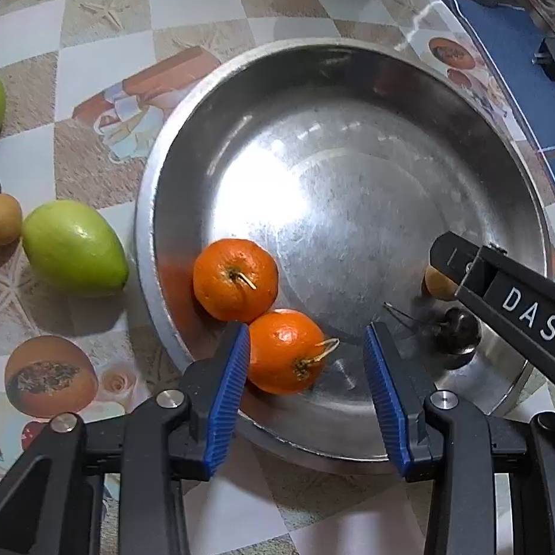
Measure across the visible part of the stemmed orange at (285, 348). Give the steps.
Real span: about 3.7 cm
Edge pixels: (260, 390), (306, 315)
Apparent span = sqrt((306 - 260)^2 + (390 - 315)^2) = 88 px
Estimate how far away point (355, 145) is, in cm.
21.6
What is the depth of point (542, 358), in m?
0.065
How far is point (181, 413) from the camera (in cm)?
6.8
